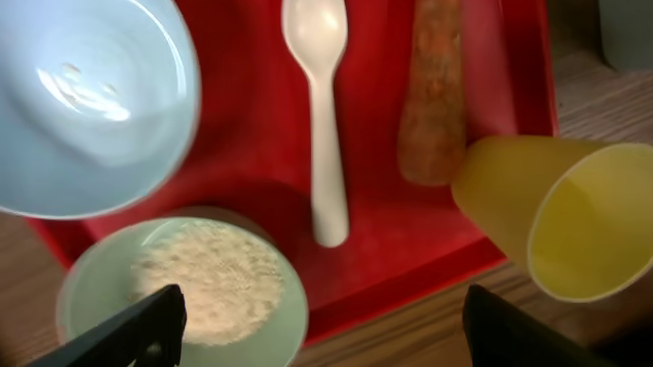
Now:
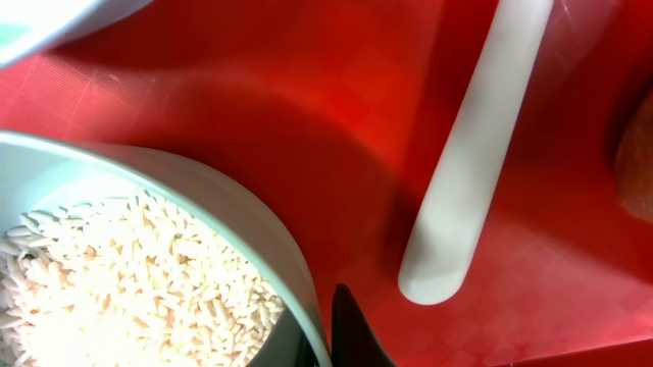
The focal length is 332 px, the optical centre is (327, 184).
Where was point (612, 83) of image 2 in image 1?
[388, 117]
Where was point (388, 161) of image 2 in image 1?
[292, 179]
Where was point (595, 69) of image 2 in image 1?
[376, 114]
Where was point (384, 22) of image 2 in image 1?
[269, 120]
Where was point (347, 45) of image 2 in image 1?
[256, 134]
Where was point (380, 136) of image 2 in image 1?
[284, 168]
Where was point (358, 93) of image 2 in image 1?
[268, 152]
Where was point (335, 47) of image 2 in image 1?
[251, 136]
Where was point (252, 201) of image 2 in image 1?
[232, 213]
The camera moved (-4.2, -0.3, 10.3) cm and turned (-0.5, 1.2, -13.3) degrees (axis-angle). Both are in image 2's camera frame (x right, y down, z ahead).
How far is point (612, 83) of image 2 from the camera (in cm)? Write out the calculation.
Match in image 1: (388, 117)
Lens distortion: small
Without the rotation = (388, 117) rotated by (0.5, -1.2, 13.3) degrees = (395, 129)
Parallax in x = 395 − 612 = -217 px
Pixels from centre = 395 − 327 = 68 px
Depth = (focal length × move right − pixels from centre × move ahead) ÷ parallax = (332 × (-4.2) − 68 × 10.3) ÷ (-217) = (-1394.4 − 700.4) ÷ (-217) = -2094.8 ÷ (-217) = 9.7 cm
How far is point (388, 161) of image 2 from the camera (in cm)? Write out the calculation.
Match in image 1: (292, 179)
Lens distortion: small
Without the rotation = (292, 179) rotated by (0.5, -1.2, 13.3) degrees = (287, 167)
Parallax in x = 287 − 388 = -101 px
Pixels from centre = 287 − 327 = -40 px
Depth = (focal length × move right − pixels from centre × move ahead) ÷ parallax = (332 × (-4.2) − (-40) × 10.3) ÷ (-101) = (-1394.4 − (-412)) ÷ (-101) = -982.4 ÷ (-101) = 9.7 cm
